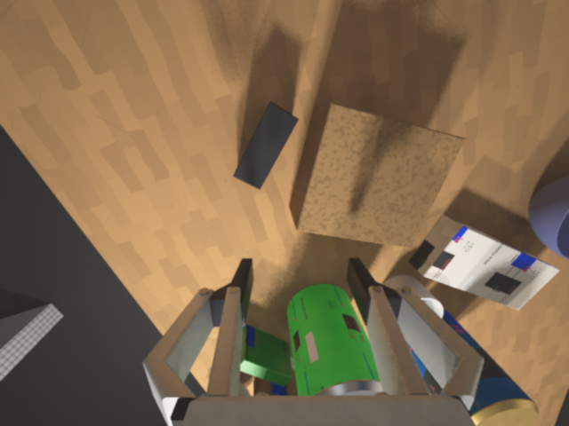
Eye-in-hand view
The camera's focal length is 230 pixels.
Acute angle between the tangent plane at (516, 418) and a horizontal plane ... 0°
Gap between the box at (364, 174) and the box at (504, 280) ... 5.7cm
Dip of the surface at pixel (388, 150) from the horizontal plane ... 0°
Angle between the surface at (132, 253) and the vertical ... 90°
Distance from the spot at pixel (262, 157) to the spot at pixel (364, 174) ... 7.2cm
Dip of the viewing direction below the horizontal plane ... 66°
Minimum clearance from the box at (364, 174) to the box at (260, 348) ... 15.6cm
